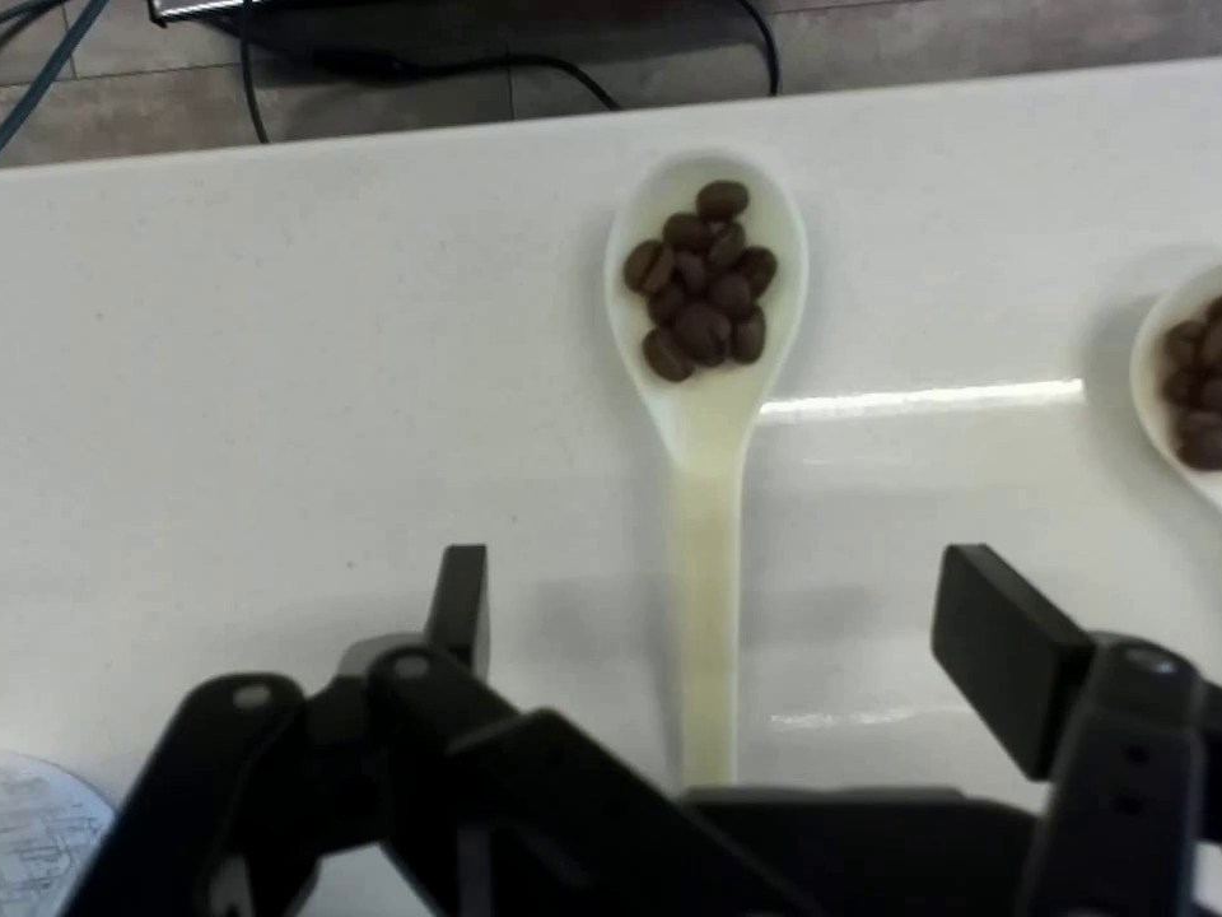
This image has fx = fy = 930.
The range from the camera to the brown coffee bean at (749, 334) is 6.6 inches.
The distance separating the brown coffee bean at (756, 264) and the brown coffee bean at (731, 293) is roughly 0.3 inches.
